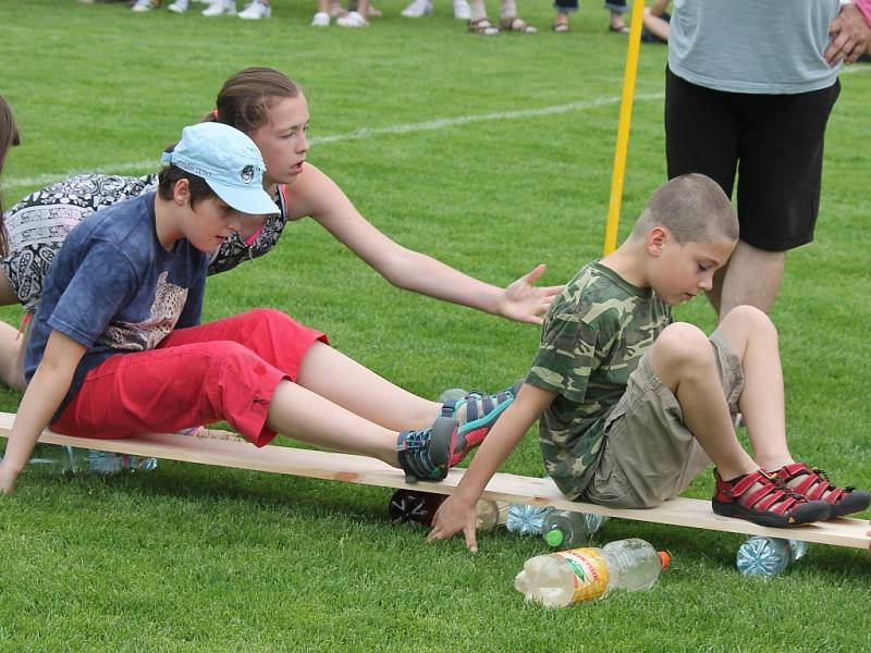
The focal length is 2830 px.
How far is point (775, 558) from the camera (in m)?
7.402
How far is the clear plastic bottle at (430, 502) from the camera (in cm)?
794.1
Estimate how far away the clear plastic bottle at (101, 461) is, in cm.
853.1
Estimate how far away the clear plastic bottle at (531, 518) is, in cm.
791.0
